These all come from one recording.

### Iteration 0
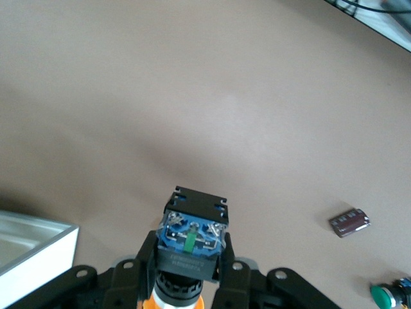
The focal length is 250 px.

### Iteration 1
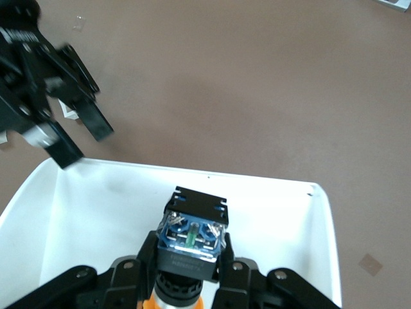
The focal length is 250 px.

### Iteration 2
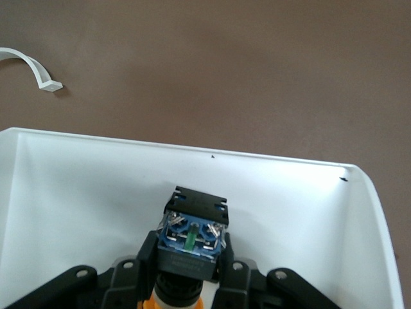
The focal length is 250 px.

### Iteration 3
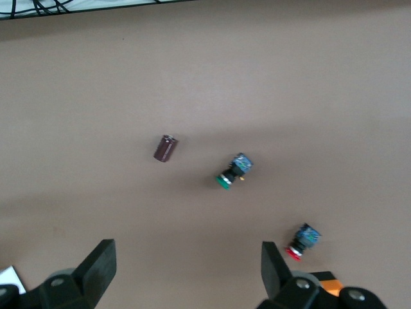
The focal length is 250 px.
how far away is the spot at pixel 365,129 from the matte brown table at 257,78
approx. 25.4 centimetres
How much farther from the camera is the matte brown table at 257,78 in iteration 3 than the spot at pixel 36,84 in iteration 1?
30.4 centimetres
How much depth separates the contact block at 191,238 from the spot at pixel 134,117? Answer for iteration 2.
approx. 27.0 centimetres
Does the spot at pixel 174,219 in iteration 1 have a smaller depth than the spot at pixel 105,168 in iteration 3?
yep
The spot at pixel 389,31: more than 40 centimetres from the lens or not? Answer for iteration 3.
yep
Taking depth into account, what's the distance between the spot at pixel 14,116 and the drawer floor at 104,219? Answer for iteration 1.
approx. 12.3 centimetres
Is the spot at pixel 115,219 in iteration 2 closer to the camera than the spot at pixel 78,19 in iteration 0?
yep
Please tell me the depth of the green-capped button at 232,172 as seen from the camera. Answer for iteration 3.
approx. 51.8 centimetres
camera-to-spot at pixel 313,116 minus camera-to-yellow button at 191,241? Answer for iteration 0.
approx. 27.0 centimetres
